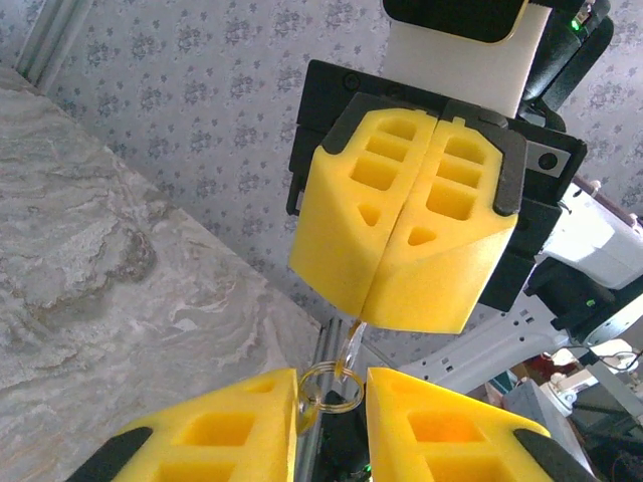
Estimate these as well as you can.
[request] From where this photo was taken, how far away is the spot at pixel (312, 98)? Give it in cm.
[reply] 14.3
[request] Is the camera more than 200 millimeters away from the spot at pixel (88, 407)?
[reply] Yes.
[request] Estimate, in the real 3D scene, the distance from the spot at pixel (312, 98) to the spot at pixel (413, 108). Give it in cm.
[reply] 3.8
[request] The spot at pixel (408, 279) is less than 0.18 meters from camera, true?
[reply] Yes.
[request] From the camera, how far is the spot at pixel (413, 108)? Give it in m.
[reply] 0.126
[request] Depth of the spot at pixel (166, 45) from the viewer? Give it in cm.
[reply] 68.1
